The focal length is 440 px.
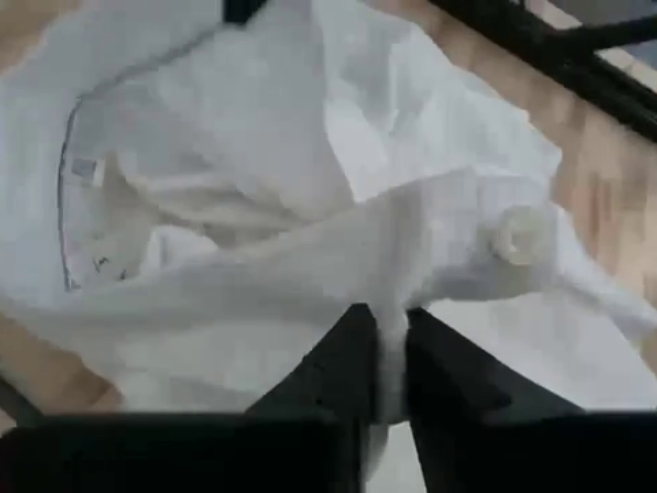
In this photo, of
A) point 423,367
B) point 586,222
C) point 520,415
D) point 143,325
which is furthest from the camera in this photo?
point 586,222

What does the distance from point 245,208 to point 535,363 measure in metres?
0.200

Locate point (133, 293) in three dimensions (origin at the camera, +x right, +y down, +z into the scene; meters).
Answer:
(-0.086, 0.021, 0.198)

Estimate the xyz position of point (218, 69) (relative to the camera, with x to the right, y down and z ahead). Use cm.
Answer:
(-6.9, -11.1, 28.1)

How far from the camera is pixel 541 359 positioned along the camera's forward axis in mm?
267

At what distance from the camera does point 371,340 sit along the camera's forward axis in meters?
0.085

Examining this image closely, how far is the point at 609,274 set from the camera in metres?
0.369

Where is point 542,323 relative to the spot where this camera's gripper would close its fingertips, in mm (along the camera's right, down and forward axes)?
(123, 30, 169)

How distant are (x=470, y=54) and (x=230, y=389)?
0.428 metres

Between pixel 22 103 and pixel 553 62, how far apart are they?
499 mm

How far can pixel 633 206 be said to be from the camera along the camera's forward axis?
425mm

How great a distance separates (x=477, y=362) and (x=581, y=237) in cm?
36.8

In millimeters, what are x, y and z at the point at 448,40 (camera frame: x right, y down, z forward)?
(127, -219, 464)

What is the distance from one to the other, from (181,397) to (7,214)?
5.00 inches

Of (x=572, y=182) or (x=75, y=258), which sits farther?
(x=572, y=182)

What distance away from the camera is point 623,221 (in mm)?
409

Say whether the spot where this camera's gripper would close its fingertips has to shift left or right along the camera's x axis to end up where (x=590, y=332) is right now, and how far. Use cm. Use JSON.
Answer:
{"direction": "right", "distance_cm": 15.6}

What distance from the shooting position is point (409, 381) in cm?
9.1

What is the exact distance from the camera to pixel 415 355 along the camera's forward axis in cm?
8.5

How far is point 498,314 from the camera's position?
276 mm

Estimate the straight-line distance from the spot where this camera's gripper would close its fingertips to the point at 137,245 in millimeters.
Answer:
186

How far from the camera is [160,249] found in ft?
0.772

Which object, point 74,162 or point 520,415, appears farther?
point 74,162

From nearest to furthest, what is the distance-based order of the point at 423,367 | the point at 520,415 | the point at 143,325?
the point at 520,415 → the point at 423,367 → the point at 143,325

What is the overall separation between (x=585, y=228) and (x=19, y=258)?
41.8cm

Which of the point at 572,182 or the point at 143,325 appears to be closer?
the point at 143,325

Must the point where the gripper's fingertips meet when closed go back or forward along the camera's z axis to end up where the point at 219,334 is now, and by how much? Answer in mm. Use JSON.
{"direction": "forward", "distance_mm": 88}
